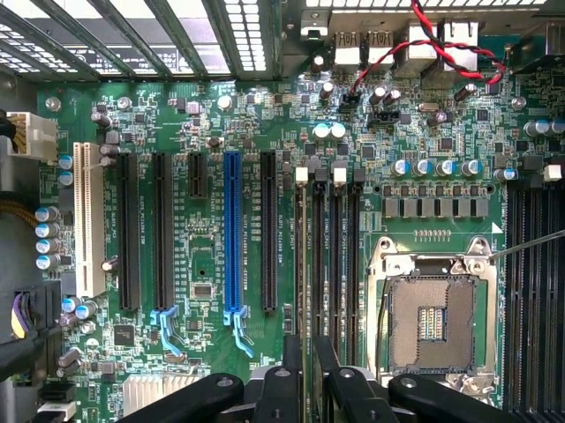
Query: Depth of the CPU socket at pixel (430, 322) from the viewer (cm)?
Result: 20.5
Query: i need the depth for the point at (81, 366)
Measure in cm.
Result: 20.8
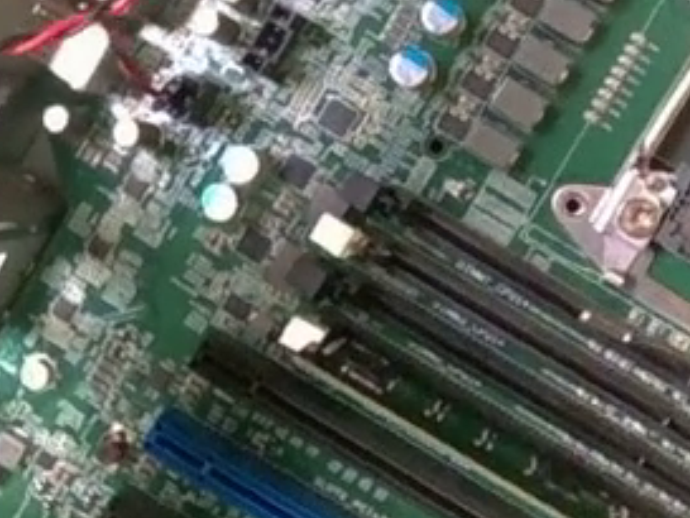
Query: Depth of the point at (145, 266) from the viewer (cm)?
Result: 23.4
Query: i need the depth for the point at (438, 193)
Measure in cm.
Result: 21.8
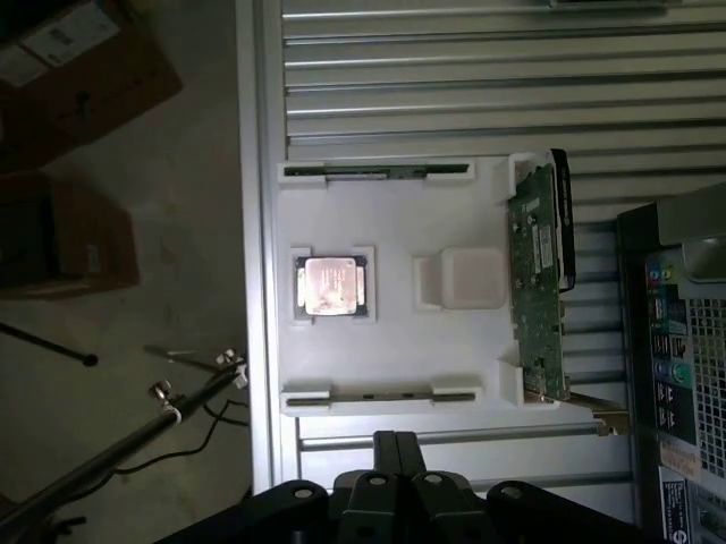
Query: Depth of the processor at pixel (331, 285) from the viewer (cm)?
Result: 32.9
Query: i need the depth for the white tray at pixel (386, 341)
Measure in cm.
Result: 34.0
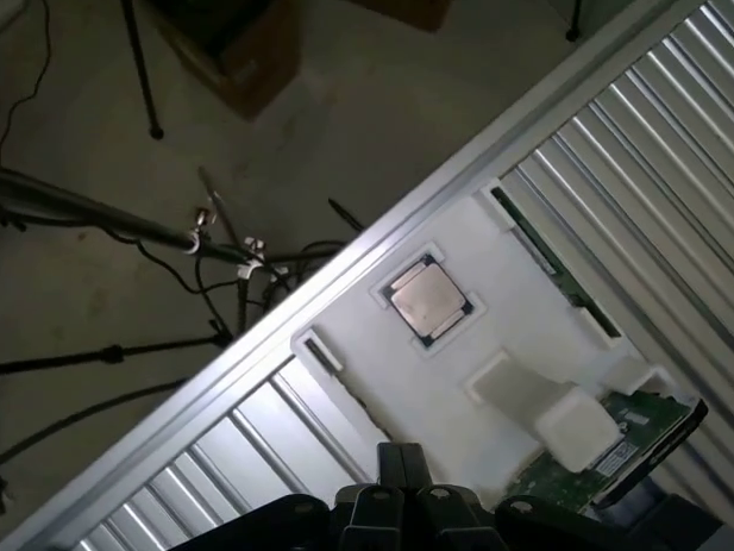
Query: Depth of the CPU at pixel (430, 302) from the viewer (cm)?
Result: 33.0
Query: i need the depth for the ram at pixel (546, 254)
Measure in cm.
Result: 32.7
